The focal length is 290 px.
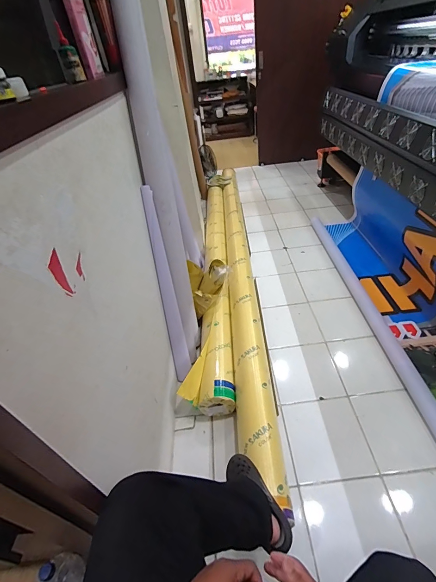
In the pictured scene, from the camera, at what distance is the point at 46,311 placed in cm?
50.8

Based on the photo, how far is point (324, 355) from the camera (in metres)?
1.42

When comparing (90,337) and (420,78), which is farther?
(420,78)

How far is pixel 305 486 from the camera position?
3.443 ft

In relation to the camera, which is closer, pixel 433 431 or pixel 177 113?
pixel 433 431

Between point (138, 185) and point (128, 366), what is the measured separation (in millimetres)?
687

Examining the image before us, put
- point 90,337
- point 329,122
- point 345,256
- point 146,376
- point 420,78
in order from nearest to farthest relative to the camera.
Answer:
1. point 90,337
2. point 146,376
3. point 420,78
4. point 345,256
5. point 329,122

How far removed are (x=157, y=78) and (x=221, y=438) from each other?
1688 mm

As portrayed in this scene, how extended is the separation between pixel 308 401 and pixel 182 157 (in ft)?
4.80

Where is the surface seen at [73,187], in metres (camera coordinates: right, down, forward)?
(-0.315, -0.229, 0.644)

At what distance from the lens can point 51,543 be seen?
0.81m

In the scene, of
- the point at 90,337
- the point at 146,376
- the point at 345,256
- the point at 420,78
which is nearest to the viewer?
the point at 90,337

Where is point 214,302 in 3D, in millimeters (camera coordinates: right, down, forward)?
(-17, 57, 1528)

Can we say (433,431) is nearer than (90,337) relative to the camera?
No

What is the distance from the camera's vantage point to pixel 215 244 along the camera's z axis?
2.03 m

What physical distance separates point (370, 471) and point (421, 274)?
1.09 metres

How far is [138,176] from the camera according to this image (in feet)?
3.75

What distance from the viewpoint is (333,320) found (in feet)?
5.13

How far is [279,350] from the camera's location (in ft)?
4.84

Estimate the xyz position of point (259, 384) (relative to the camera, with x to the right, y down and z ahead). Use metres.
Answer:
(0.174, 0.378, 1.196)

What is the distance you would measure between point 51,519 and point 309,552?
753 mm

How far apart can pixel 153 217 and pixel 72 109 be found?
546 millimetres

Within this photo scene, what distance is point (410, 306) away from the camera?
62.04 inches
